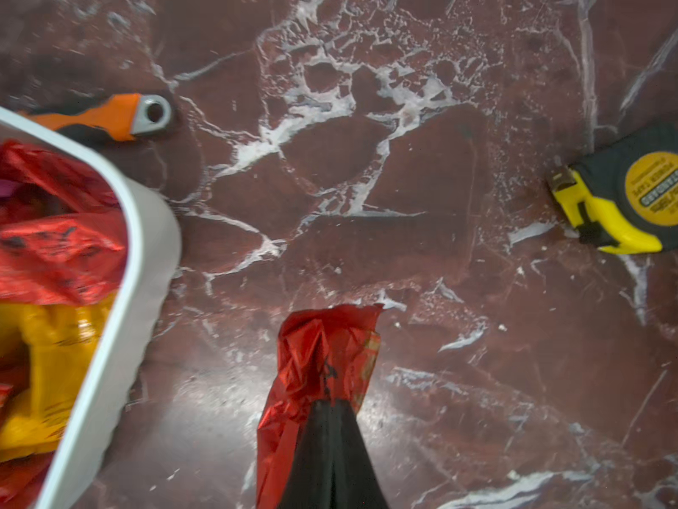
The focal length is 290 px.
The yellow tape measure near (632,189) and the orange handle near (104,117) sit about 338mm from each other.
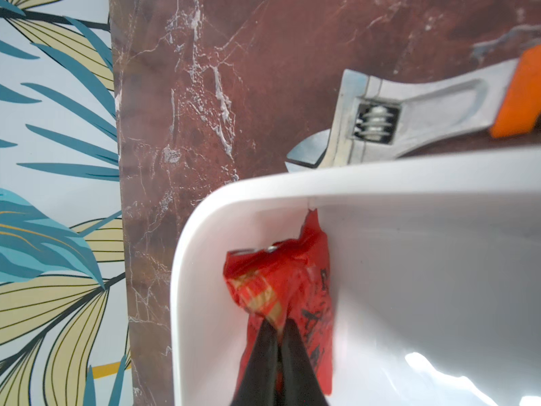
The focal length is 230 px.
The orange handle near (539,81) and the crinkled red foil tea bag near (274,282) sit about 98mm from each other.
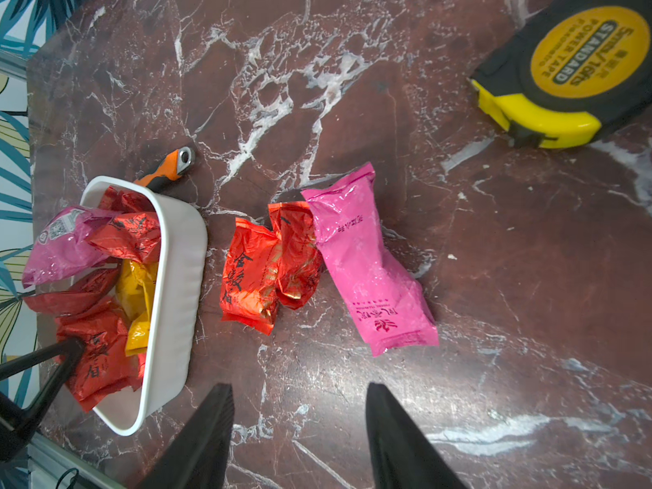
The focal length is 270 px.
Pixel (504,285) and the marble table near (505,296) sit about 6mm from each other.
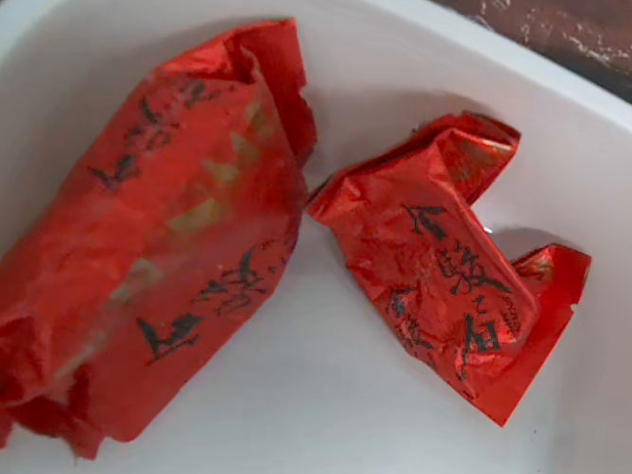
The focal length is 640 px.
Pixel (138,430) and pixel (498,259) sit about 95mm from each other.
